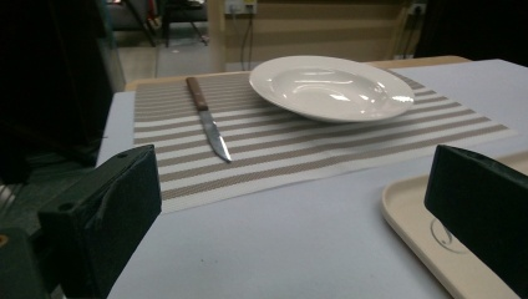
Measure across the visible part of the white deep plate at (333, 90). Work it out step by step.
True span ≈ 20.3 cm
Edge pixels: (249, 78), (412, 101)
Apparent span = √((412 - 249)² + (101 - 78)²) = 165 px
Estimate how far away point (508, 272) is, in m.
0.070
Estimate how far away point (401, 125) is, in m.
0.343
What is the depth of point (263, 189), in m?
0.237
